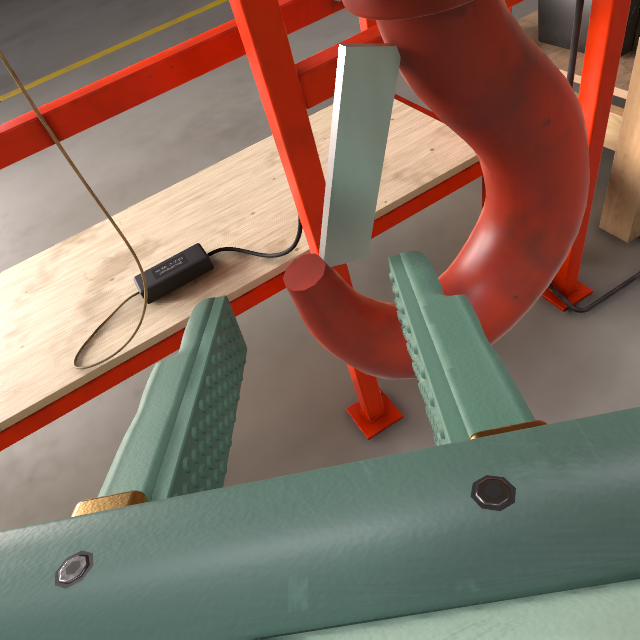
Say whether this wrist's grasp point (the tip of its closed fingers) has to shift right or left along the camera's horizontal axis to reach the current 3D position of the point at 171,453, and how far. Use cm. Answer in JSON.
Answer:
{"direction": "left", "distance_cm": 2.6}

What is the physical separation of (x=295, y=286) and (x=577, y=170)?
97mm

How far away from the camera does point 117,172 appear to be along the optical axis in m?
1.727

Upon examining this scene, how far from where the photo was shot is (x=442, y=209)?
48.01 inches

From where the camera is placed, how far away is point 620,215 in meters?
1.001

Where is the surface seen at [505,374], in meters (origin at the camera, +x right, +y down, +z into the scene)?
(0.033, 0.010, 0.092)

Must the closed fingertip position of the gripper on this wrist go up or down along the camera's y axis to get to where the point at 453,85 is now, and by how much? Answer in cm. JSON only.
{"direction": "up", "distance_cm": 5.3}

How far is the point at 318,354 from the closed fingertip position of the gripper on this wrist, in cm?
86.9

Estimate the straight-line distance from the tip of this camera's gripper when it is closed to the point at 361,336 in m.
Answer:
0.024

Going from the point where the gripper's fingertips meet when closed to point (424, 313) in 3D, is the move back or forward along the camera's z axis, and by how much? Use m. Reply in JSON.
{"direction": "back", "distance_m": 0.039}

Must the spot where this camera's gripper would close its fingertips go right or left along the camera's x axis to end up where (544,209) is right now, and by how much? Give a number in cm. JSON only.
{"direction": "right", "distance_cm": 7.6}

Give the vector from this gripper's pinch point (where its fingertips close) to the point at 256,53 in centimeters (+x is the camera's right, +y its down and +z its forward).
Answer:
(-5.2, -22.0, 28.2)

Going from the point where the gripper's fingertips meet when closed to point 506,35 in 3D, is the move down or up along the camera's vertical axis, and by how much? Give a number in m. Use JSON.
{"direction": "up", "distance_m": 0.064}

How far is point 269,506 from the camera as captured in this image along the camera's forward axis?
6.3 centimetres

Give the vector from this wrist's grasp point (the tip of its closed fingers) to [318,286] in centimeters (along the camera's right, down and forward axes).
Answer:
(0.1, -0.5, -0.2)

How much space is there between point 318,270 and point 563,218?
3.49 inches

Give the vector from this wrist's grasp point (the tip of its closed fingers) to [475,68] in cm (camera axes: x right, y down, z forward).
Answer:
(3.9, -5.6, -2.8)

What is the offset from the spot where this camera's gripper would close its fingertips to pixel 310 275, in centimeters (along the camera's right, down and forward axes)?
(-0.1, -0.9, -0.1)

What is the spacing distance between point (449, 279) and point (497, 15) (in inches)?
3.89

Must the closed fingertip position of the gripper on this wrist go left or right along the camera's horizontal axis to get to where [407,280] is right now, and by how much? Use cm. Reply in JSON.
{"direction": "right", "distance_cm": 2.4}
